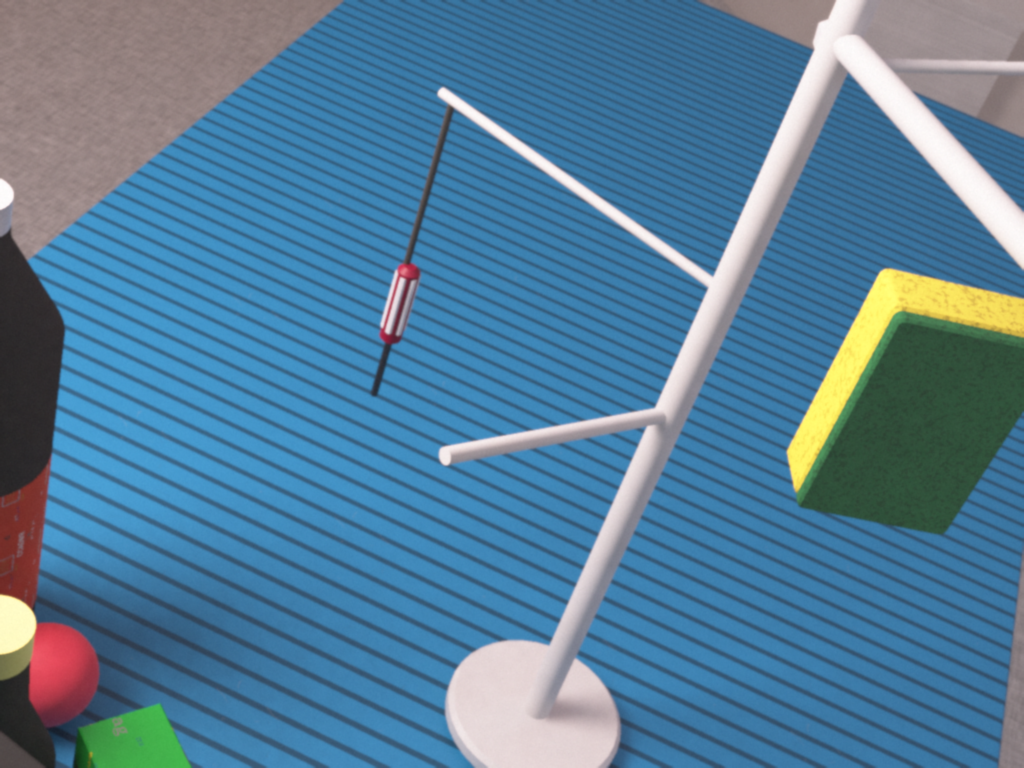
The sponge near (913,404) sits 53.0cm from the camera.
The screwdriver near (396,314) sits 86.0cm from the camera.
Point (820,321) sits 137.0cm from the camera.
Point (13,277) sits 70.5cm from the camera.
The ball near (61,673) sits 81.8cm from the camera.
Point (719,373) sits 127.0cm from the camera.
